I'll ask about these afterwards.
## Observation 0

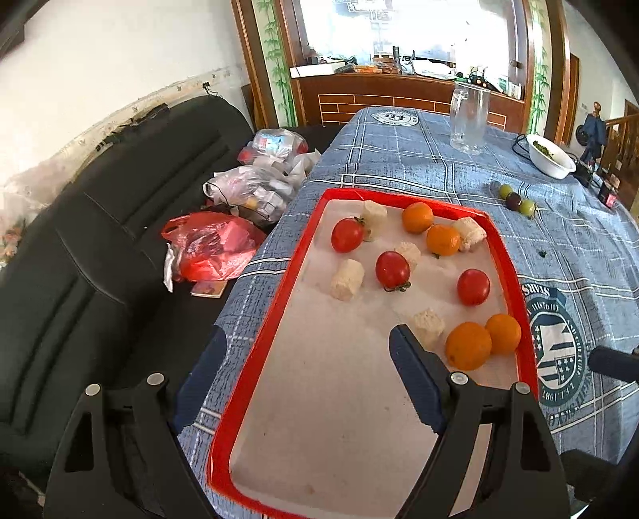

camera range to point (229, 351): 0.19 metres
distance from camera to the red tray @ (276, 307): 0.17 metres
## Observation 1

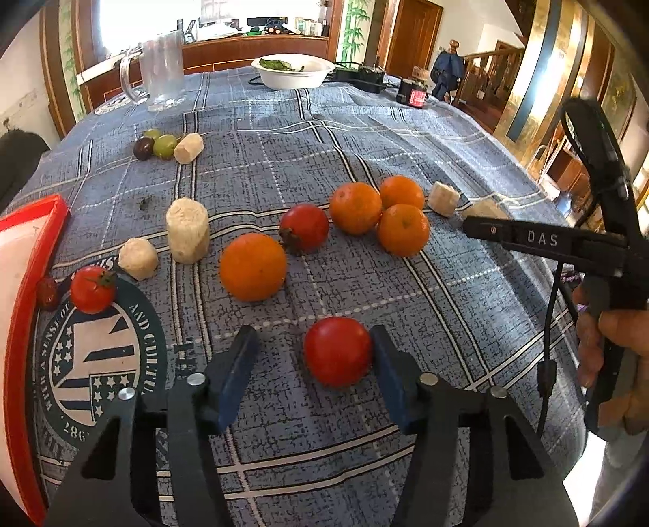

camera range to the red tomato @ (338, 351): 0.10 metres
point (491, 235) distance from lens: 0.15 metres
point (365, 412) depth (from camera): 0.11 metres
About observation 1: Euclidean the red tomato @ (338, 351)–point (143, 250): 0.13 metres
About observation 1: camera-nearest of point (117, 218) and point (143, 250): point (143, 250)
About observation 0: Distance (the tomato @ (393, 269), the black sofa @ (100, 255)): 0.76 metres
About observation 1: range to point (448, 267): 0.16 metres
